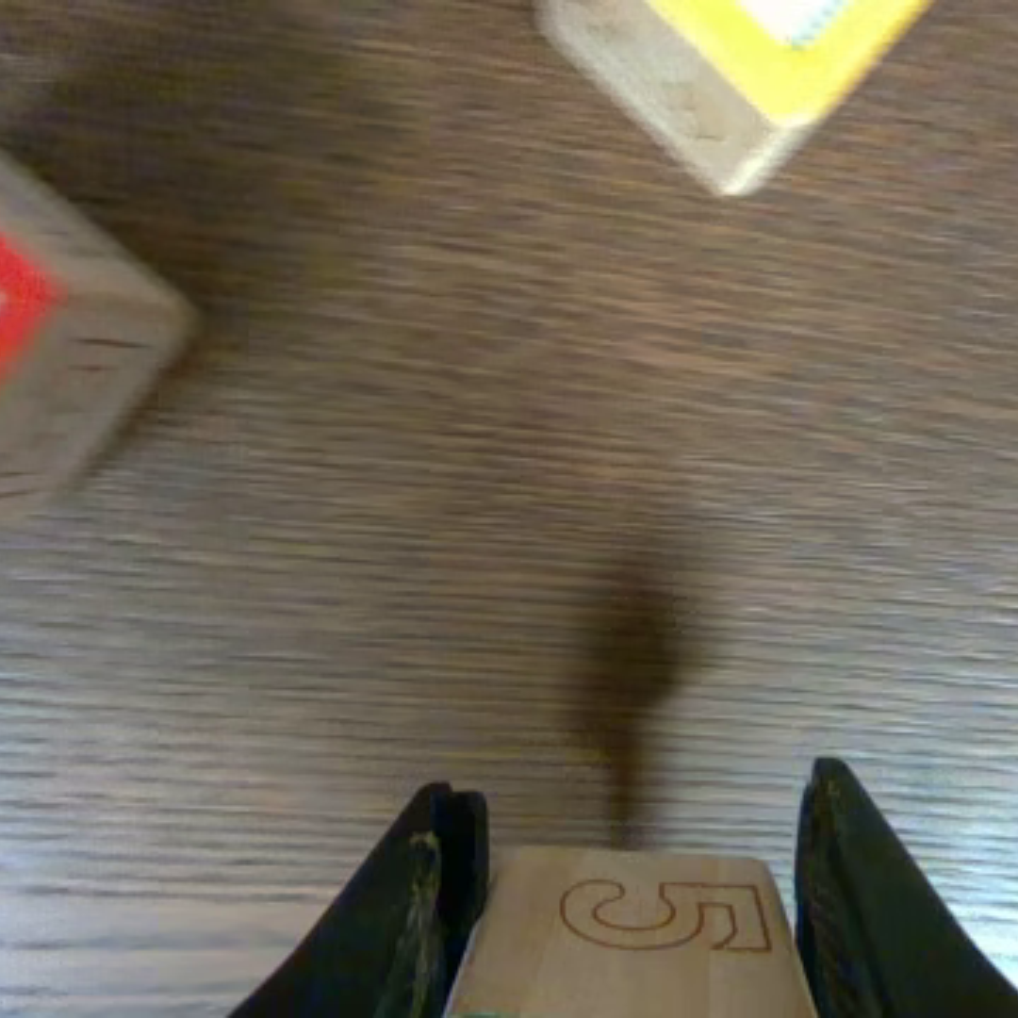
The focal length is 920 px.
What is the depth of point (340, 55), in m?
0.105
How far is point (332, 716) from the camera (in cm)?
11.3
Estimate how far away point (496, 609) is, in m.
0.113
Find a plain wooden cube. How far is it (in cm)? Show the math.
Pixel: (620, 934)
Opposite edges: (473, 933), (790, 933)
Span in pixels = 790 − 473 = 317 px
Real span ≈ 2.8 cm
Distance = focal length × real span / span in pixels = 920 × 2.8 / 317 = 8.1 cm
